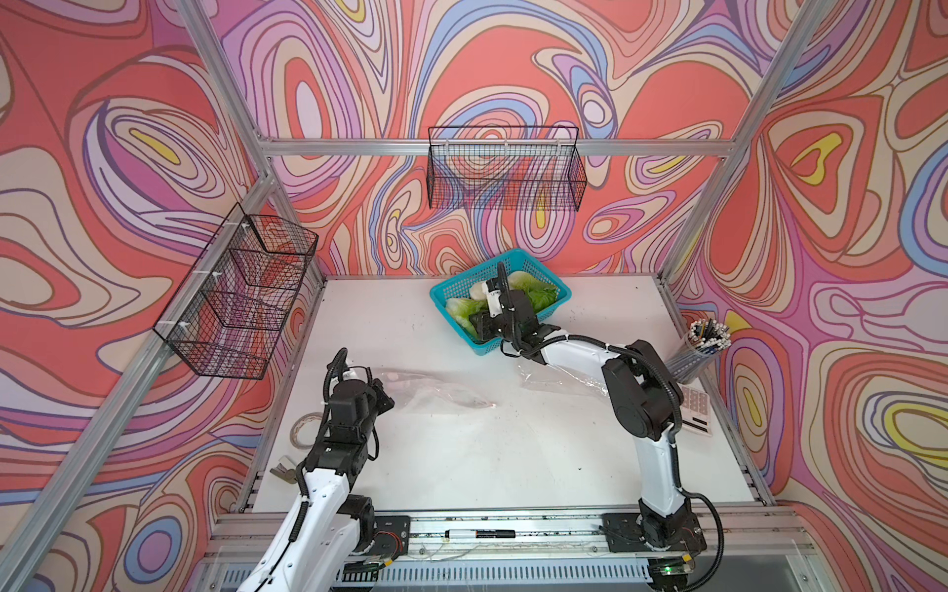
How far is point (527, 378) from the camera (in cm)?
92.8
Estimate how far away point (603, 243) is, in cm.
115.9
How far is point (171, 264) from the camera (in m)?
0.671
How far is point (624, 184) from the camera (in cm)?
101.9
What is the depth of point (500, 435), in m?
0.890
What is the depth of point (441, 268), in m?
1.241
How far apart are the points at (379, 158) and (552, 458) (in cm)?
87.4
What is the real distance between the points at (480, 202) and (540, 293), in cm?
32.1
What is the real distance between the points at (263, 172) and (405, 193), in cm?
36.0
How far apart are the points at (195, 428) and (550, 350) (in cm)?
72.1
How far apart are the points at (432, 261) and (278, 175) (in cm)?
49.7
